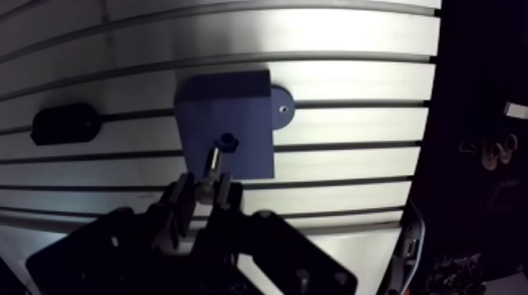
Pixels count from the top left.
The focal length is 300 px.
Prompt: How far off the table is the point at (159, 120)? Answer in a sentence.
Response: The point at (159, 120) is 0.0 centimetres above the table.

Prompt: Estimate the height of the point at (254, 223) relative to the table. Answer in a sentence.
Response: Relative to the table, the height of the point at (254, 223) is 18.5 centimetres.

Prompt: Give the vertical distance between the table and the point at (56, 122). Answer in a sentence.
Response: Relative to the table, the height of the point at (56, 122) is 1.6 centimetres.

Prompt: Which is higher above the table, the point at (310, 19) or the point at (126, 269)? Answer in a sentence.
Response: The one that's higher is the point at (126, 269).

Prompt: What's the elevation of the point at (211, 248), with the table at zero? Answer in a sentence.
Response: The point at (211, 248) is 20.8 centimetres above the table.

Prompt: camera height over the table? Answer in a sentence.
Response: The lens's height over the table is 27.6 centimetres.

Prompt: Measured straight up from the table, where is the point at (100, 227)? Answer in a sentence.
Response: Relative to the table, the height of the point at (100, 227) is 19.7 centimetres.

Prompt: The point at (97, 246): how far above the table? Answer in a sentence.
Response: Relative to the table, the height of the point at (97, 246) is 20.6 centimetres.

